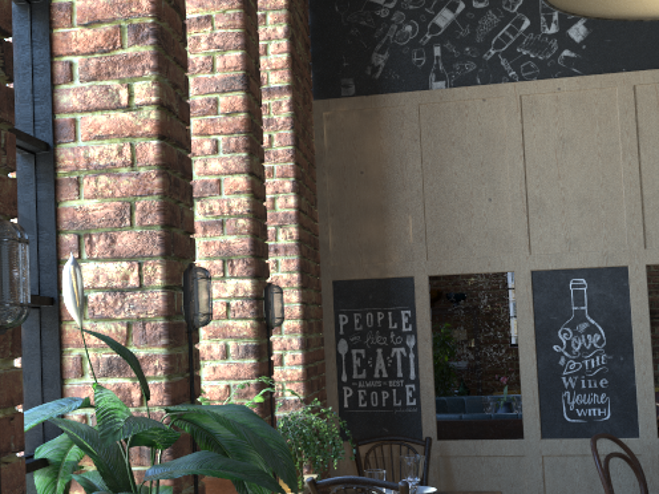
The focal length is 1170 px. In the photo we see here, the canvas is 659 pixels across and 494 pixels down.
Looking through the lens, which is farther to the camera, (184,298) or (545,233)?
(545,233)

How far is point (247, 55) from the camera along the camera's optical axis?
3.84 metres

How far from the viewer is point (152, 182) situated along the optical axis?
2.52 metres

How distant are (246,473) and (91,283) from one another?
0.64m

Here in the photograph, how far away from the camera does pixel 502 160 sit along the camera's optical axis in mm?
5678

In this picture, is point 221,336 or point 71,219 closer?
point 71,219

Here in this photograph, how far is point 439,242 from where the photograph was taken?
5.68 metres

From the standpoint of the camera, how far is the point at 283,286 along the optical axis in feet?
16.2

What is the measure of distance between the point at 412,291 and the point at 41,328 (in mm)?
3325

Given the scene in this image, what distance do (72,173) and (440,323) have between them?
333 cm

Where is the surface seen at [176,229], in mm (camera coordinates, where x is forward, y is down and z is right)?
(2643, -41, -345)

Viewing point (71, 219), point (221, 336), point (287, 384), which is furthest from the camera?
point (287, 384)

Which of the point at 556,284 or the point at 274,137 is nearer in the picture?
the point at 274,137

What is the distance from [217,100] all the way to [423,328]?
87.2 inches

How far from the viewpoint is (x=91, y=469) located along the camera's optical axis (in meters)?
2.50

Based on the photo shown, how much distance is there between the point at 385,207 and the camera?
571 cm

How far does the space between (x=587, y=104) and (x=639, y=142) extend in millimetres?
284

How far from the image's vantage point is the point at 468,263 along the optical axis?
5.65m

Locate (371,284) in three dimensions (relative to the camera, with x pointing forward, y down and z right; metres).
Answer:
(5.70, 0.18, 0.19)

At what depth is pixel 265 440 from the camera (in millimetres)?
2056

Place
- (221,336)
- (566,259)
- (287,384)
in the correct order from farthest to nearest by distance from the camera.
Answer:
(566,259) > (287,384) > (221,336)

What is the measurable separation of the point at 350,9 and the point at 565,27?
0.99 metres

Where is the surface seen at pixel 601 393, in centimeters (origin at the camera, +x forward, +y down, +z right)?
(557, 66, 120)
